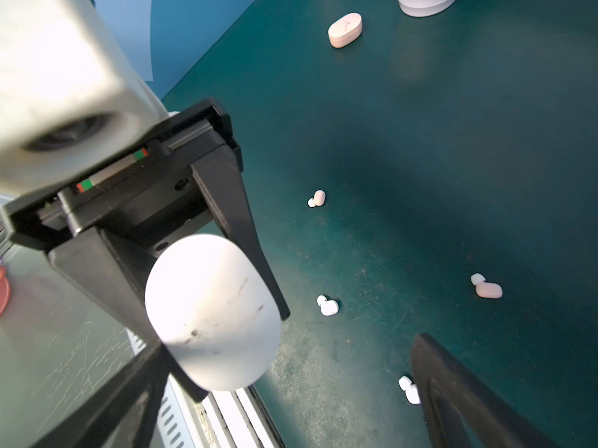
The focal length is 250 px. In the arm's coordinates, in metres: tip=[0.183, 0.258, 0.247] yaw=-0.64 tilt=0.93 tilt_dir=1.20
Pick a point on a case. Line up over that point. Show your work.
Case: at (213, 322)
Going straight down, the gripper lands at: (281, 347)
Offset right in the image: about -0.019 m
Offset up in the image: about 0.008 m
Image right, in the arm's axes = (cos(yaw), sin(yaw)) = (cos(-0.64), sin(-0.64)) = (0.802, -0.597)
Image up, in the arm's axes = (-sin(yaw), cos(yaw)) = (0.597, 0.802)
Move = offset right * image right + offset up * image up = -0.019 * (0.802, -0.597) + 0.008 * (0.597, 0.802) = (-0.010, 0.018) m
New position = tip + move = (0.183, 0.258) + (-0.010, 0.018) = (0.173, 0.276) m
Length of the move = sqrt((-0.010)^2 + 0.018^2) = 0.021 m
Lined up to begin with (within 0.02 m)? 0.021 >= 0.02, so no
